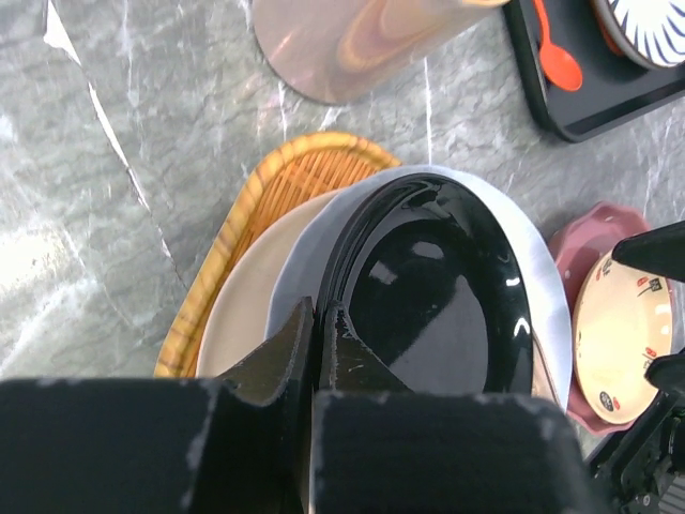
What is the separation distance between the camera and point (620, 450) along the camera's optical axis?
0.393 meters

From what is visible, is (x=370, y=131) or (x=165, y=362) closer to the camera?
(x=165, y=362)

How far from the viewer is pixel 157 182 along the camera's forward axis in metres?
0.204

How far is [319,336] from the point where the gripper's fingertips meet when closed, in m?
0.040

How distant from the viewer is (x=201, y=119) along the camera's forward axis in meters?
0.214

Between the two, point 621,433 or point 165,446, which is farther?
point 621,433

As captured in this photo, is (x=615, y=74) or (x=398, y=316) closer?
(x=398, y=316)

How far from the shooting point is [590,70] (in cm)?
37.2

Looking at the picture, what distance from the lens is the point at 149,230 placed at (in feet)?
0.664

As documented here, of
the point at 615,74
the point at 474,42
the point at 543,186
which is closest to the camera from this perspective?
the point at 474,42

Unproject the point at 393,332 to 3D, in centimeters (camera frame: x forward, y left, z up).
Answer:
(18.2, -2.3, -3.2)

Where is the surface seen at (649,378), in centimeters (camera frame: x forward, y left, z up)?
(15.8, -11.8, -4.5)

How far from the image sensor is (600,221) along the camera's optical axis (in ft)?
1.192

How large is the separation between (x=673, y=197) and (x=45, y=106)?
0.562 m

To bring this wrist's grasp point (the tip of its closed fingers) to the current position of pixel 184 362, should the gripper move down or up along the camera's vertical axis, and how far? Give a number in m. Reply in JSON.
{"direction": "down", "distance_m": 0.028}

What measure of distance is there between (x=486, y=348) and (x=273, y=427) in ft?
0.633

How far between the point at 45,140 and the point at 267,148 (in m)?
0.102

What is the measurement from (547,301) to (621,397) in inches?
8.25

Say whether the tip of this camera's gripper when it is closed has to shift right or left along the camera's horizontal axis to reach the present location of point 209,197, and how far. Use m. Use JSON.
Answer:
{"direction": "left", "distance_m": 0.062}

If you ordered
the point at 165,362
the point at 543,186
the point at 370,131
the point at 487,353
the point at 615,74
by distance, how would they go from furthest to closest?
the point at 615,74 → the point at 543,186 → the point at 370,131 → the point at 487,353 → the point at 165,362

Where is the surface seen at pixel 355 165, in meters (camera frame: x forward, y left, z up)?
(0.235, -0.008, 0.053)

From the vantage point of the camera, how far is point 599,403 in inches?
13.65

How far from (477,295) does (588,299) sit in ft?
0.605

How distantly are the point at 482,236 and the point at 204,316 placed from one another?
0.141 m

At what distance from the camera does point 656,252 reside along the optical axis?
0.707 feet

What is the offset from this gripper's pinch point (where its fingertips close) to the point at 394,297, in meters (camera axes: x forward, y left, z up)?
(0.034, -0.029, 0.001)

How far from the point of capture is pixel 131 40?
198 mm
